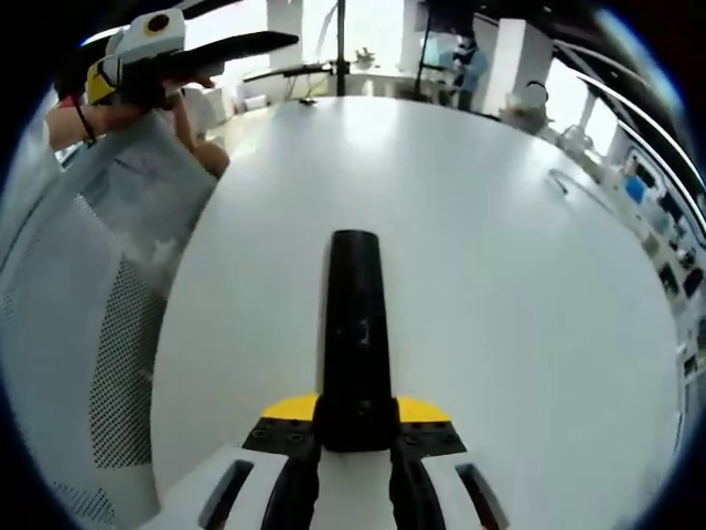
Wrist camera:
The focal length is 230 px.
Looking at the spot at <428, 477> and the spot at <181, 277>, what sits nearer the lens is the spot at <428, 477>.
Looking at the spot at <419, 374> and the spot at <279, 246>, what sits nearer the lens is the spot at <419, 374>.
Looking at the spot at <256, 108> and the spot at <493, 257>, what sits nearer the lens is the spot at <493, 257>.
